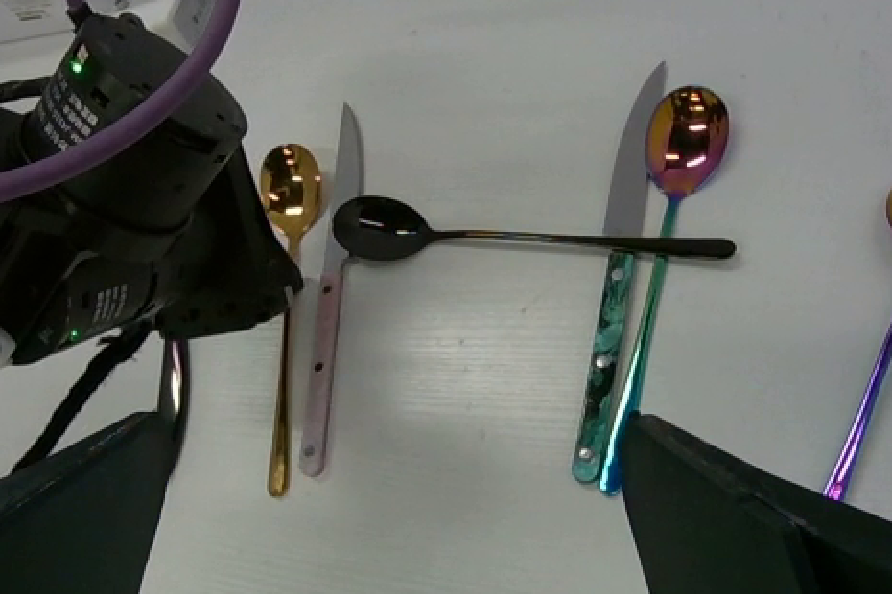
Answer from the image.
Q: Sweeping your eyes across this photo in one direction, from which side, right or left, should you start so that the teal-handled knife at 632,184 is seen before the pinkish handle?
A: right
Q: Sliding the camera sideways to centre the teal-handled knife at 632,184, which way should it move, left or right?
A: right
Q: Suppose a sheet of paper hides the photo's left half. Would most of the pinkish handle be hidden?
A: yes
